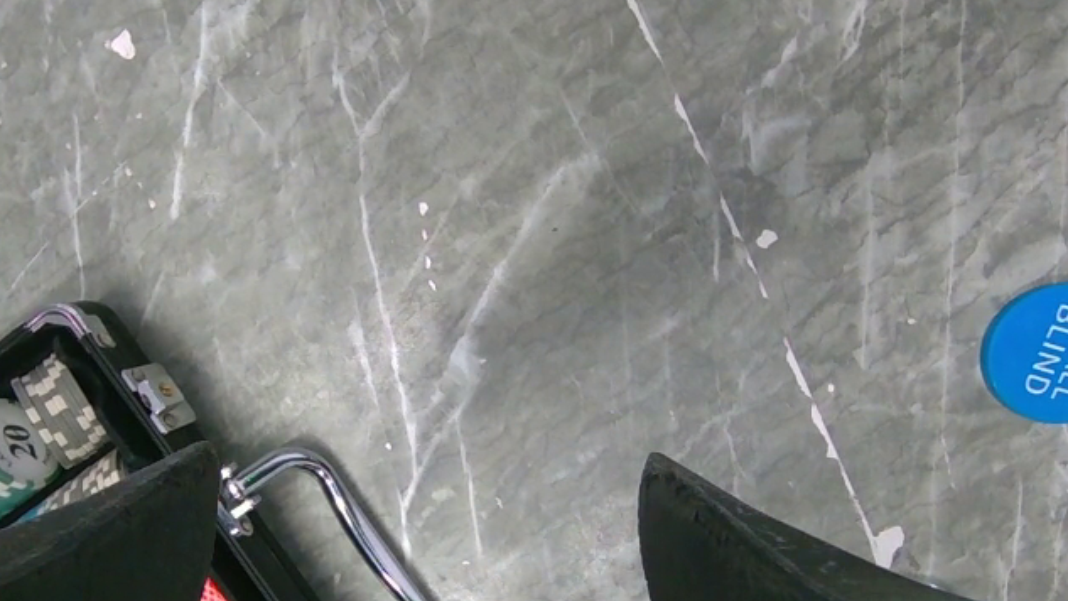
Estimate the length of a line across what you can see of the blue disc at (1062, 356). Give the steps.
Real size ≈ 5.0 cm
Opposite edges: (1062, 282), (1062, 422)
Apparent size = 422 - 282 = 140 px
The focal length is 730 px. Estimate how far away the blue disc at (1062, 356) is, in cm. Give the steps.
Distance from the camera = focal length · real size / apparent size = 730 · 5.0 / 140 = 26.1 cm
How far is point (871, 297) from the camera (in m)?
0.264
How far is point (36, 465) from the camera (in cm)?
28.1
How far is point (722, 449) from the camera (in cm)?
27.9
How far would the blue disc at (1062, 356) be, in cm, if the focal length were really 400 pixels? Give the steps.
Distance from the camera = focal length · real size / apparent size = 400 · 5.0 / 140 = 14.3 cm
